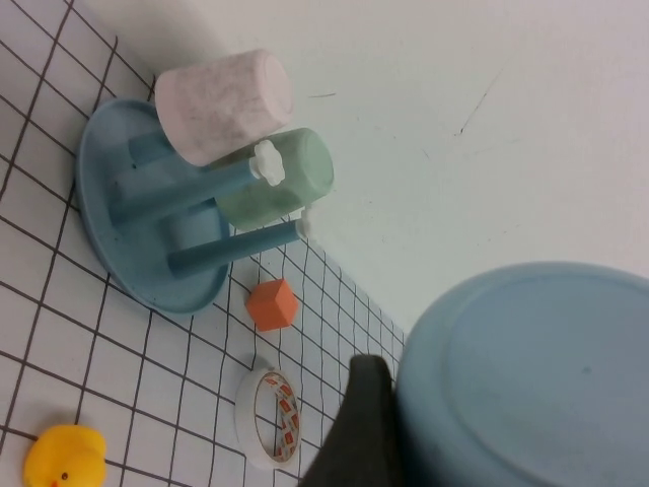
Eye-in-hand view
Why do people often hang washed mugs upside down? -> So the water drains out
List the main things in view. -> blue rack, pink cup, green cup, orange cube, tape roll, yellow toy duck, large blue rounded object
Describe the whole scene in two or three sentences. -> A blue rack with pegs stands on a white surface marked with a black grid, holding a pale pink cup and a green cup. An orange cube, a roll of tape and a yellow toy duck are also on the grid. A large, rounded blue object fills the lower right, next to a dark blurry shape, with a plain pale wall behind.
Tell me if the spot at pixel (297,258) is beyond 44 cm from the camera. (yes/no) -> Yes.
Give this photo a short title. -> Cup rack and small objects on a grid
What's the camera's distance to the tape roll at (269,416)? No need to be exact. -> 61 cm.
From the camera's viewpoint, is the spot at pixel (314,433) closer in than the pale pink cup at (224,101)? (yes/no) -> No.
